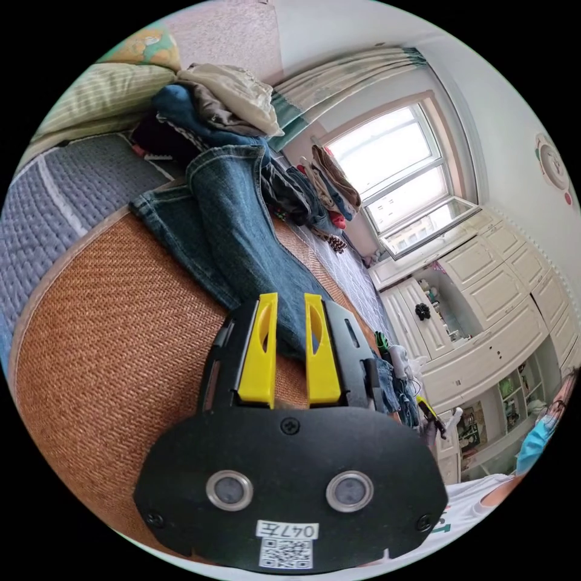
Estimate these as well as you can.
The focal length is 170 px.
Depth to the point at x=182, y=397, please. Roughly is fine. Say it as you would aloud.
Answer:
One hundred thirty-five millimetres.
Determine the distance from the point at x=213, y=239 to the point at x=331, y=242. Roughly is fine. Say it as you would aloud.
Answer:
One thousand two hundred seventy-two millimetres.
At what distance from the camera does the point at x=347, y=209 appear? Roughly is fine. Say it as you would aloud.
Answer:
Nine hundred thirty-eight millimetres.
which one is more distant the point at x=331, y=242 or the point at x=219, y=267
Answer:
The point at x=331, y=242.
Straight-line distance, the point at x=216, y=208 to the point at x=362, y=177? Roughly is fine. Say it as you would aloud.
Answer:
Three thousand three hundred seventy-five millimetres.
